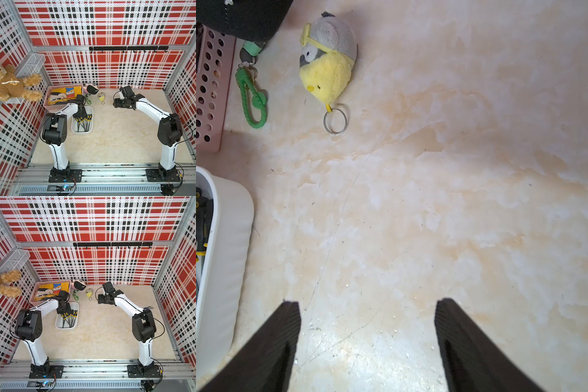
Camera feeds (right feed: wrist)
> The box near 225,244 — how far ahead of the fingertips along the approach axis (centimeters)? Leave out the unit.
13.2
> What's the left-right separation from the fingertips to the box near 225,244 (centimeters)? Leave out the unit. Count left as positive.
15.7
